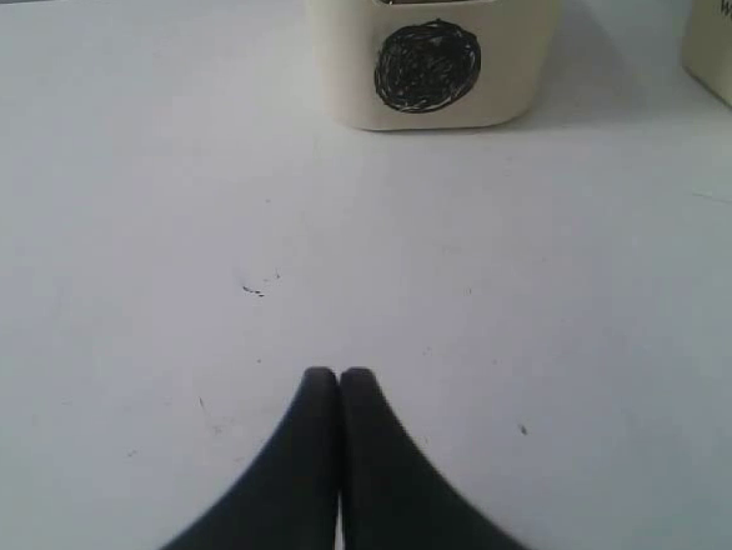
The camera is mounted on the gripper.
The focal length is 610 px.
To reach the circle bin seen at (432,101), how far do I go left or right, up or down, forward or back? [mm] Leave out the unit. Use signs: + is right and up and forward.
=> (+62, +23, +288)
